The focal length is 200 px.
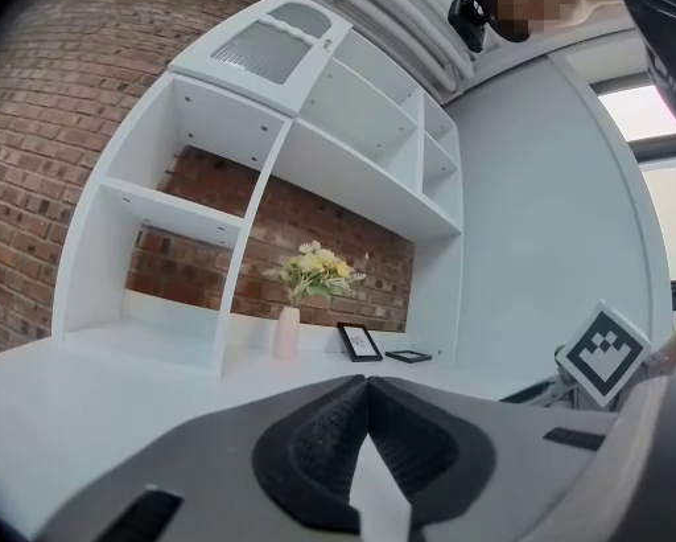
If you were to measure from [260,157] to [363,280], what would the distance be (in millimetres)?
563

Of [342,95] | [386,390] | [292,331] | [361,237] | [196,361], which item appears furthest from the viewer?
[361,237]

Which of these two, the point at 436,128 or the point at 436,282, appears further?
the point at 436,128

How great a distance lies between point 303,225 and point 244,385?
53.0cm

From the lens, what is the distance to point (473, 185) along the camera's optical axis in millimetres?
962

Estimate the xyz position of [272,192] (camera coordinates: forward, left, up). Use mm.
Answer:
(633, 220, 260)

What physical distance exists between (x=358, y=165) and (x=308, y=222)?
0.290 metres

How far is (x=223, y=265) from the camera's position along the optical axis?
0.550 m

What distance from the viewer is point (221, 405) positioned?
20.0cm

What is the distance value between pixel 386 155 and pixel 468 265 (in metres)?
0.683

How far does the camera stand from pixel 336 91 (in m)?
0.527

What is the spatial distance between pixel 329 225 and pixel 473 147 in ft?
3.699

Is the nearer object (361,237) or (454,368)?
(454,368)

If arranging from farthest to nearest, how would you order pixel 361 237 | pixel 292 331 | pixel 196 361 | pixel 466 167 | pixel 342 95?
pixel 466 167 → pixel 361 237 → pixel 342 95 → pixel 292 331 → pixel 196 361

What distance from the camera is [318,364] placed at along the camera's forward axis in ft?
1.480

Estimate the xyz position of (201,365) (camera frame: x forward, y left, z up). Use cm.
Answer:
(28.1, 22.8, -15.2)

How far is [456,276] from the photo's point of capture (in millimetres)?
654

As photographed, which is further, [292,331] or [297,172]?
[297,172]

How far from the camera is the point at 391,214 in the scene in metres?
0.676

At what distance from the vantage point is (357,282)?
2.577ft

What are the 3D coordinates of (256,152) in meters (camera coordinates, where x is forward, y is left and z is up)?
(0.452, 0.210, 0.297)

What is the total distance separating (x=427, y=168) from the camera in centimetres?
77.7

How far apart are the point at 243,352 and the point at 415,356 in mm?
542
